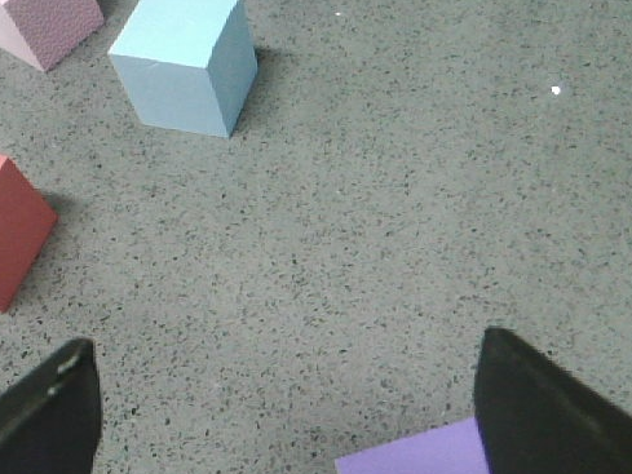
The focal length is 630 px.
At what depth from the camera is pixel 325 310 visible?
1.062ft

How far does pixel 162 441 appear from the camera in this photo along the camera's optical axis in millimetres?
298

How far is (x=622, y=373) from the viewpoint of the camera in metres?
0.298

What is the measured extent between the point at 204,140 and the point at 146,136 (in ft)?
0.125

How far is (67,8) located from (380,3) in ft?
0.692

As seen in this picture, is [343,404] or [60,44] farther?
[60,44]

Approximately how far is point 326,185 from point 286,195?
0.024m

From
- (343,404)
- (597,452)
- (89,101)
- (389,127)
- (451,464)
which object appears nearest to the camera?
(597,452)

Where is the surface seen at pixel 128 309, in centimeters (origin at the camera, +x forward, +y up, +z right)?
(33.3, -3.8, -9.8)

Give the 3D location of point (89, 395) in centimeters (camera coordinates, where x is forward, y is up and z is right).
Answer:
(10.9, -2.7, -3.9)

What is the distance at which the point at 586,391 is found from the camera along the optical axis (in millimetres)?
94

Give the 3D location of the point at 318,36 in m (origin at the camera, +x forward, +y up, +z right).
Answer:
(0.422, 0.134, 0.002)

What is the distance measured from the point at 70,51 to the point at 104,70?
3.4cm

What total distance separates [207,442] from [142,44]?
0.210m

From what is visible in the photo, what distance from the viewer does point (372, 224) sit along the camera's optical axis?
1.137ft

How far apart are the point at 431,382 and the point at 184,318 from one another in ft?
0.414

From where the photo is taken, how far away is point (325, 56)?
413 mm

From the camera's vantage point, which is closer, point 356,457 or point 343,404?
point 356,457

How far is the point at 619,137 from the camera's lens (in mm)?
362

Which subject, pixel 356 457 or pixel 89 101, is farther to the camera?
pixel 89 101

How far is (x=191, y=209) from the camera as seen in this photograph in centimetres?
36.1

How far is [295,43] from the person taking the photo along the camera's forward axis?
0.421 m

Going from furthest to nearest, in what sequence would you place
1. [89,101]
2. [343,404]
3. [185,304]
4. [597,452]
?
[89,101] → [185,304] → [343,404] → [597,452]
